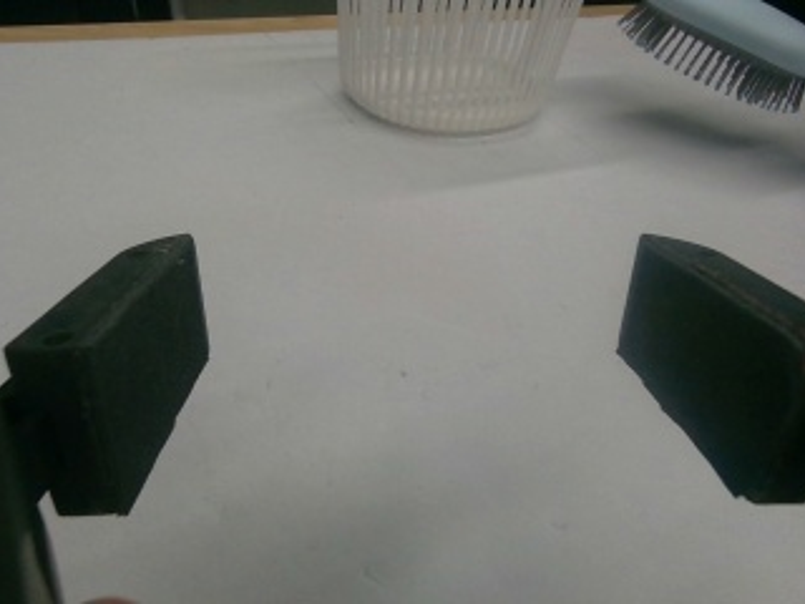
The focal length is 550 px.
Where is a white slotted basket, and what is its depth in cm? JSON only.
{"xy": [449, 61], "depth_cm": 27.0}
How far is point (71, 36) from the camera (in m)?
0.393
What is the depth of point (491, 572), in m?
0.131
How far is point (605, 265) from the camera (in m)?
0.230
